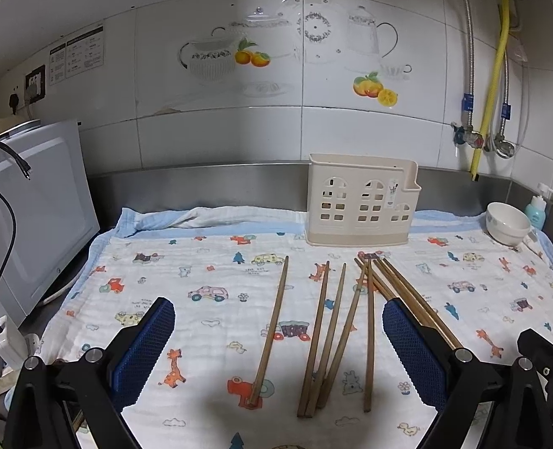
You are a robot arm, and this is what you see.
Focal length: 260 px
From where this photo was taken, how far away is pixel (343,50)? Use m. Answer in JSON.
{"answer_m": 0.396}
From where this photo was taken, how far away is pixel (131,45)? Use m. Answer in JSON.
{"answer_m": 0.356}
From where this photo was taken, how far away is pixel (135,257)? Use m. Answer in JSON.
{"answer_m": 0.386}
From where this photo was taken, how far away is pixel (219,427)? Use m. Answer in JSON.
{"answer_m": 0.168}
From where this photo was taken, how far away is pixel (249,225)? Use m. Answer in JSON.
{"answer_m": 0.478}
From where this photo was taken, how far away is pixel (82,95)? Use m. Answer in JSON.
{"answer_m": 0.387}
